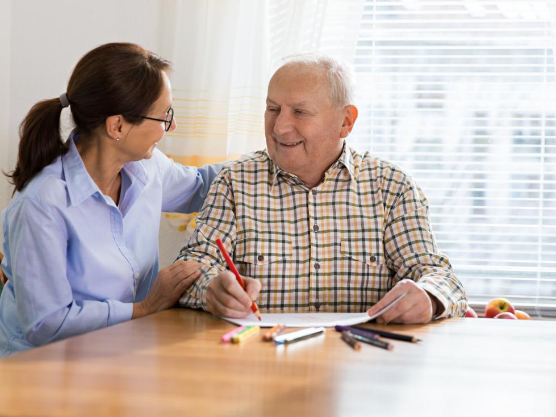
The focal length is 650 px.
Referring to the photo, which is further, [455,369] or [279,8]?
[279,8]

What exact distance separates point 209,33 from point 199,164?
0.51 m

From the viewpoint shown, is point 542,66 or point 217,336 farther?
point 542,66

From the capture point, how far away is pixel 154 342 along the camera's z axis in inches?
50.0

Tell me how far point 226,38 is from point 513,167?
4.10 feet

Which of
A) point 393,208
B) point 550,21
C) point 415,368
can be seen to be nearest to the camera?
point 415,368

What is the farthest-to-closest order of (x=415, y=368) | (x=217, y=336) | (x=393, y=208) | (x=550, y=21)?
(x=550, y=21), (x=393, y=208), (x=217, y=336), (x=415, y=368)

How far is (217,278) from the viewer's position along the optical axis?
5.10 ft

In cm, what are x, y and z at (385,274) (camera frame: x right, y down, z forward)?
(32, 19, 190)

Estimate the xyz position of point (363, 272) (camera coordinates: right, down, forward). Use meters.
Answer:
(0.25, 0.19, 1.89)

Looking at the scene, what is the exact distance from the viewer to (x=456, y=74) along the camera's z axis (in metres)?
2.64

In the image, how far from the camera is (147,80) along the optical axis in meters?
1.81

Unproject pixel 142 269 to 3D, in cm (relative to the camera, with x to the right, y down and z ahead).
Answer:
(-39, 18, 190)

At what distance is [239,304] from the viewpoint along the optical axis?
1506 mm

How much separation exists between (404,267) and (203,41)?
1267mm

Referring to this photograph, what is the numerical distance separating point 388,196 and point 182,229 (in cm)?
96

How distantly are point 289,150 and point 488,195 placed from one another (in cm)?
107

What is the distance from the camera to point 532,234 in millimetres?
2572

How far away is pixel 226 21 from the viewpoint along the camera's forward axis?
254 cm

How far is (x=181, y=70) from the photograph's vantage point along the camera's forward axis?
2571mm

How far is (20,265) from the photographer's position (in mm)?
1600

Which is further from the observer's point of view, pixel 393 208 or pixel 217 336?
pixel 393 208

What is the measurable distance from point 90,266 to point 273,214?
547mm
